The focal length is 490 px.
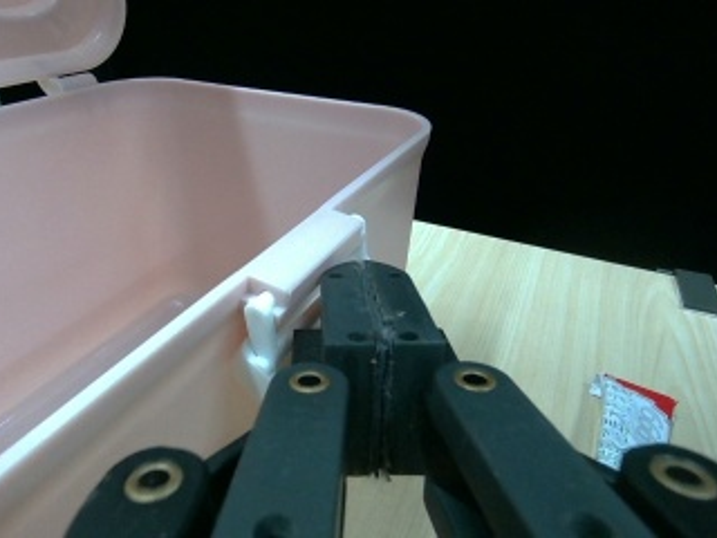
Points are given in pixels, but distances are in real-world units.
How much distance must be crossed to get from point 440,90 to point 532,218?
248 mm

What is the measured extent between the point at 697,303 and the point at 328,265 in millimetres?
313

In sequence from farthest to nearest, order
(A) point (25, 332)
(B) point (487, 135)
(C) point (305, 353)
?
(B) point (487, 135)
(A) point (25, 332)
(C) point (305, 353)

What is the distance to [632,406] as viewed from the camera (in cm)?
24.3

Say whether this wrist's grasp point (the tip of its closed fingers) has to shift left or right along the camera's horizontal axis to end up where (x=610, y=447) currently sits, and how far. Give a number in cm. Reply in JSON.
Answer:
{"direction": "right", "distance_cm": 11.0}

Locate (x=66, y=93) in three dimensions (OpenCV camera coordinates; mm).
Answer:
(-129, -77, 204)

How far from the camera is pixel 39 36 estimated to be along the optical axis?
0.196 m

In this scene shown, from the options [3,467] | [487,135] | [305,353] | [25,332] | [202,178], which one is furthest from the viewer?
[487,135]

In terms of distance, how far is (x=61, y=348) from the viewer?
0.759 feet

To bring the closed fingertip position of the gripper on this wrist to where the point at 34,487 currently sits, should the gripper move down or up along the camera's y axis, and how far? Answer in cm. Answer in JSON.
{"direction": "down", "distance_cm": 1.9}

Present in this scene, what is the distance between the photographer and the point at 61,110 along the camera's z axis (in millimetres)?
204

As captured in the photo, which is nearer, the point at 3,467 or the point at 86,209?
the point at 3,467

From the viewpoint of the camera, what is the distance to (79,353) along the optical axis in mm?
241

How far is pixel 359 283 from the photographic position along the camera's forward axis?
3.64 inches

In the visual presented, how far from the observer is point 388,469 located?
3.15 inches

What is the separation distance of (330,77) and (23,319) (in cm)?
75.2

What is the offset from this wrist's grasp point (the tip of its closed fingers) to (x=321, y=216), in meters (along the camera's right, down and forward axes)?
(-0.009, -0.018, -0.013)

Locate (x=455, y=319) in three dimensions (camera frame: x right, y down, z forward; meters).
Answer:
(0.057, 0.030, 0.294)

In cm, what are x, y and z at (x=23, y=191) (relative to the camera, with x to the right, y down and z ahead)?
(-14.3, -3.3, 19.6)

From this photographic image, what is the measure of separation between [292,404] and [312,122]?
0.164m

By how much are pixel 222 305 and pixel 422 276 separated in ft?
0.856

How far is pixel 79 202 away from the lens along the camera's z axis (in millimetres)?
220

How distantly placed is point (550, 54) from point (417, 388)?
73.1 cm

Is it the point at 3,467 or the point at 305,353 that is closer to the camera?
the point at 3,467

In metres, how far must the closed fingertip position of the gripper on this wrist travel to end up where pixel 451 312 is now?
0.194

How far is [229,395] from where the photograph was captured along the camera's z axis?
0.088 meters

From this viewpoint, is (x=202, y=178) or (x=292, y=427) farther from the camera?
(x=202, y=178)
